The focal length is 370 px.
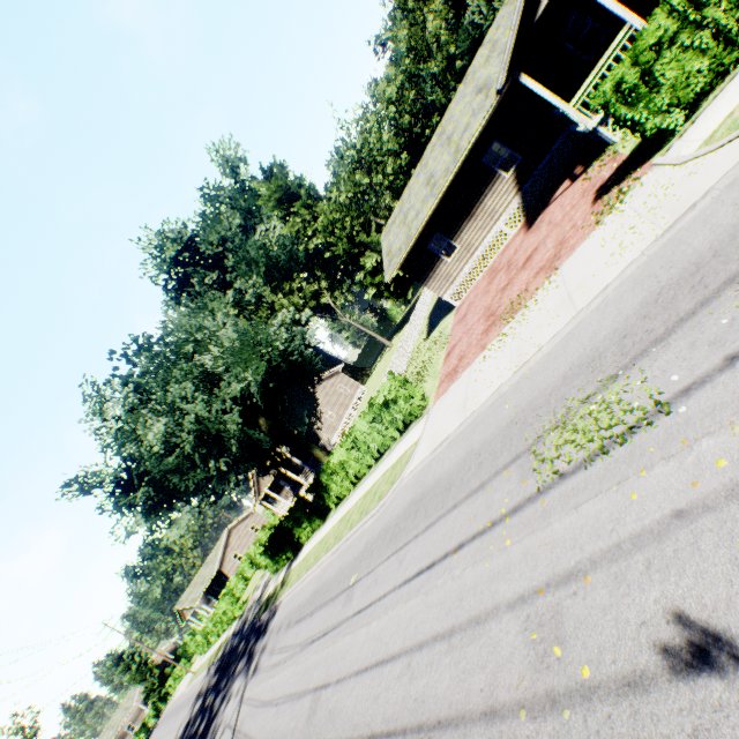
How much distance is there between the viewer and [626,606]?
3848mm

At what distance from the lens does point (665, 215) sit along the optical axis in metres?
7.27

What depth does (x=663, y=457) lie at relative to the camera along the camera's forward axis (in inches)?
174

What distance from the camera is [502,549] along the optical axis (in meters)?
6.15

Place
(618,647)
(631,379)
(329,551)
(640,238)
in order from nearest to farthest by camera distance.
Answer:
(618,647) < (631,379) < (640,238) < (329,551)

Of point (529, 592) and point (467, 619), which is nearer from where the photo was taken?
point (529, 592)

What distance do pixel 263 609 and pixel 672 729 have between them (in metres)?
26.6

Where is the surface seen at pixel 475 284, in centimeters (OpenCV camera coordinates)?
(617, -496, 2159)

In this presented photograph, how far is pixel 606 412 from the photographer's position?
568cm

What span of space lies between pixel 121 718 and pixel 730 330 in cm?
10078

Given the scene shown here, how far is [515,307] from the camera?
12.5 meters

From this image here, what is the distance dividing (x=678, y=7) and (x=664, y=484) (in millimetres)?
10082

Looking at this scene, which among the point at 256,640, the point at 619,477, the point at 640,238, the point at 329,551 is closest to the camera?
the point at 619,477

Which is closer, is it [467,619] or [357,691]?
[467,619]

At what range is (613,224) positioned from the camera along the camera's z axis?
918 cm

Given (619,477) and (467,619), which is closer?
(619,477)

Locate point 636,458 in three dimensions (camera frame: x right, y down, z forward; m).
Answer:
(3.44, 1.15, 4.75)

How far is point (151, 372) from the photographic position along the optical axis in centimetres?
1609

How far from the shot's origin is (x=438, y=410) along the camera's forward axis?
1384cm

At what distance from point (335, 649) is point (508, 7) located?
90.6 feet

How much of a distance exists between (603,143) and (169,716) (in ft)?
216

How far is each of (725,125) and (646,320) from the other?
454 centimetres

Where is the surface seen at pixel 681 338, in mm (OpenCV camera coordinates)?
(4382, -429, 5184)
